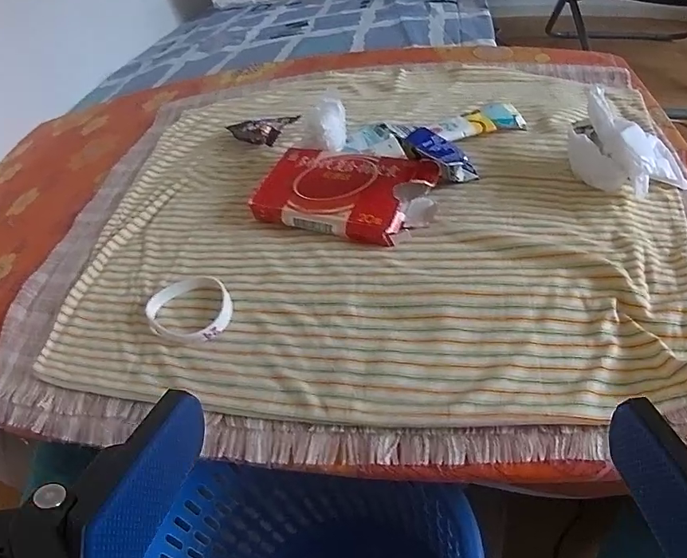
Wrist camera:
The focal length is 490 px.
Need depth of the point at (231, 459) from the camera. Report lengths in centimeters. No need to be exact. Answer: ~29 centimeters
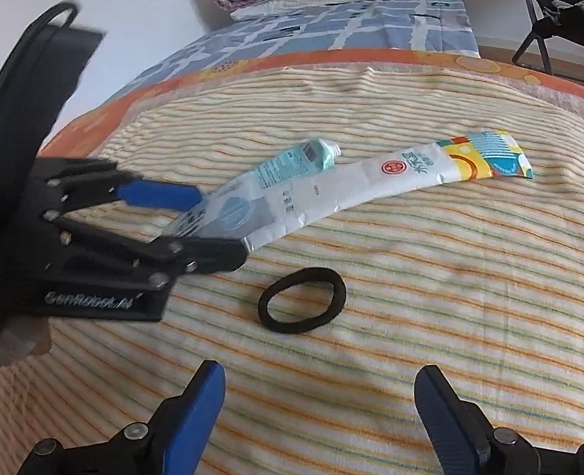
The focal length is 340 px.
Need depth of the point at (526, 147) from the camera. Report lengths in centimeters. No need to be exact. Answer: ~20 centimeters
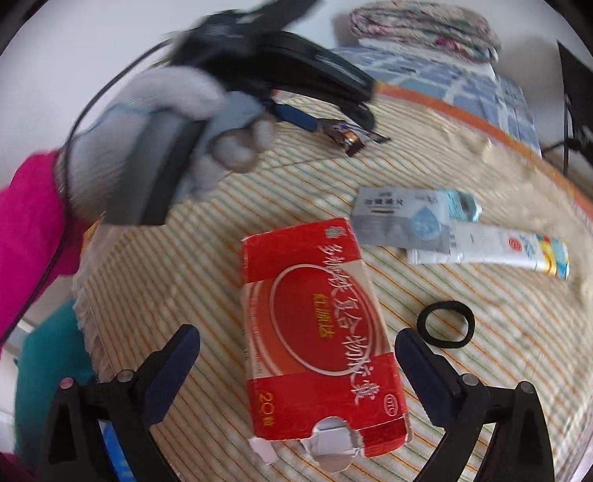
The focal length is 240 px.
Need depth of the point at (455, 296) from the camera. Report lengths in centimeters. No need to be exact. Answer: ~14 centimeters
